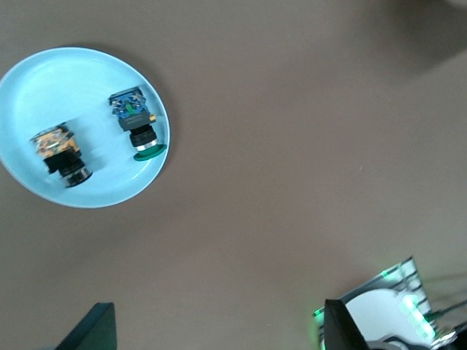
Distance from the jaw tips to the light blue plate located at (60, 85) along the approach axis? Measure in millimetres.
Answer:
235 mm.
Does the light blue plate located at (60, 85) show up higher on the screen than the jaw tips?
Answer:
Yes.
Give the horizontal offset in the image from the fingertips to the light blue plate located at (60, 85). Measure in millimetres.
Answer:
Left by 189 mm.
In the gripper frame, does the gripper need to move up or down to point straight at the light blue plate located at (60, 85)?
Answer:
Up.
